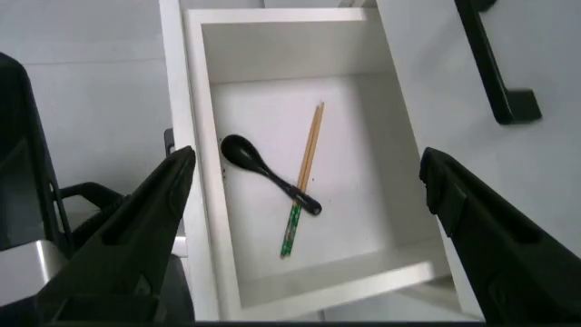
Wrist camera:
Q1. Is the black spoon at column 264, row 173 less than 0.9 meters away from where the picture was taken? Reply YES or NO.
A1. YES.

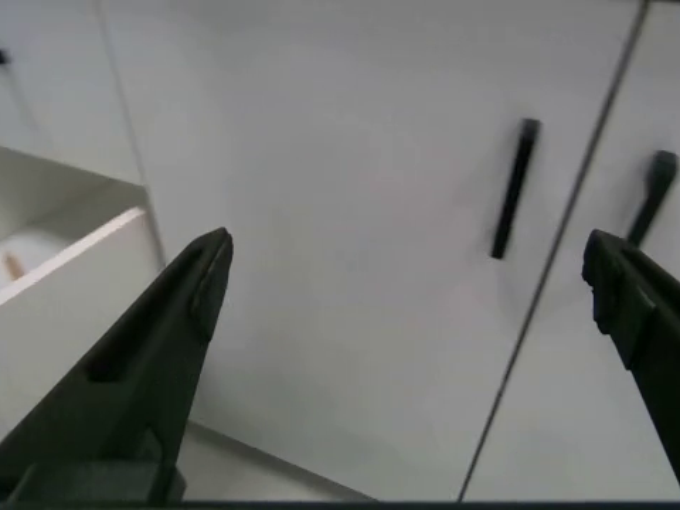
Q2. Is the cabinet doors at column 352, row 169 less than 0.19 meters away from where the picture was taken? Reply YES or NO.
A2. NO.

